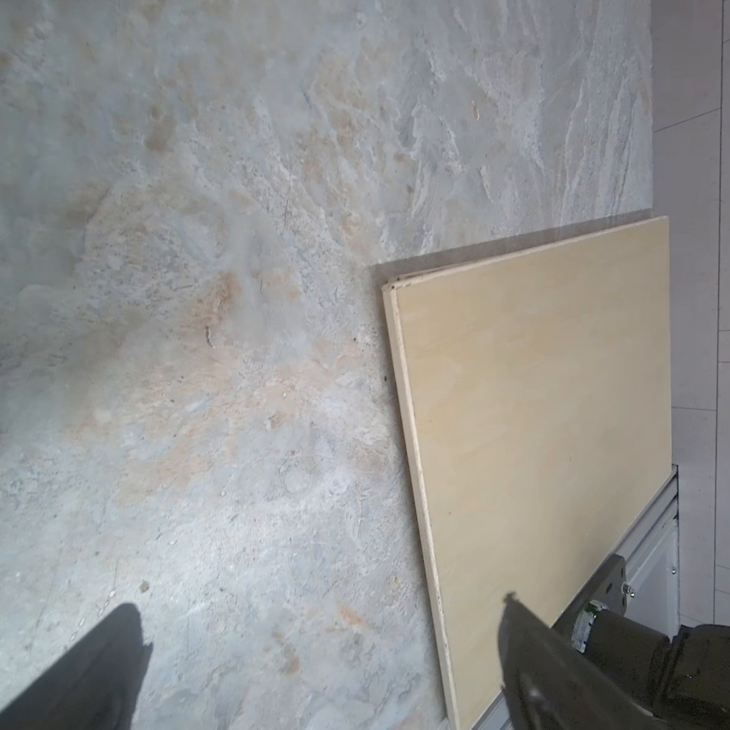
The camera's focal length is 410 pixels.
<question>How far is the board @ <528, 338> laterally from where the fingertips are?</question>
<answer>That's 15.2 cm right.</answer>
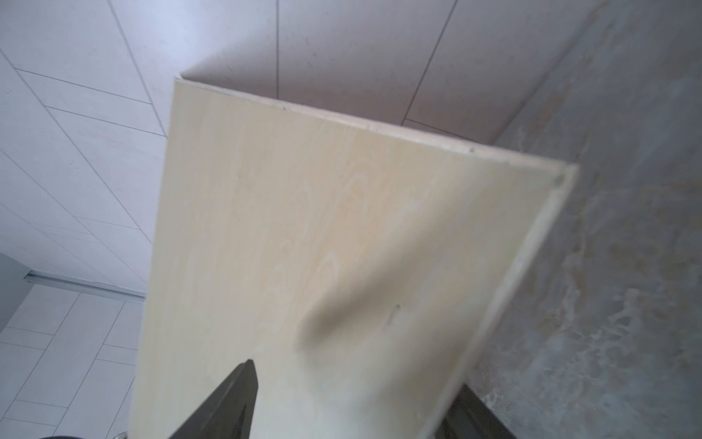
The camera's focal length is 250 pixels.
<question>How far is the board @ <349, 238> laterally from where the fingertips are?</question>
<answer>That's 0.2 cm right.</answer>
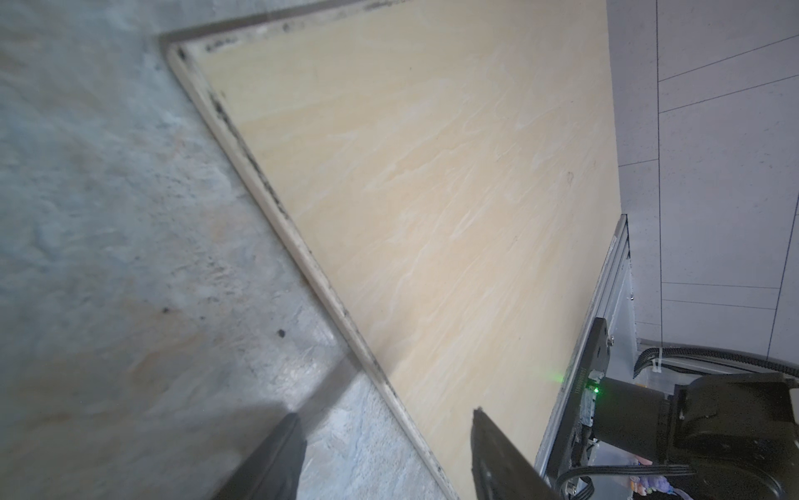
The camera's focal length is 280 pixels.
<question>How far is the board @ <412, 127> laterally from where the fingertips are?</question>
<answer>That's 0.9 cm right.</answer>
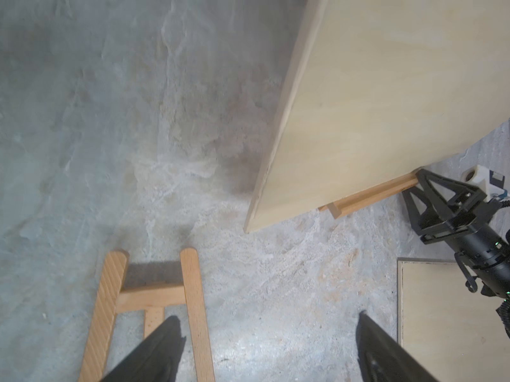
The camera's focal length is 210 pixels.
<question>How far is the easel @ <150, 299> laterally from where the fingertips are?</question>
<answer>That's 12.1 cm left.</answer>
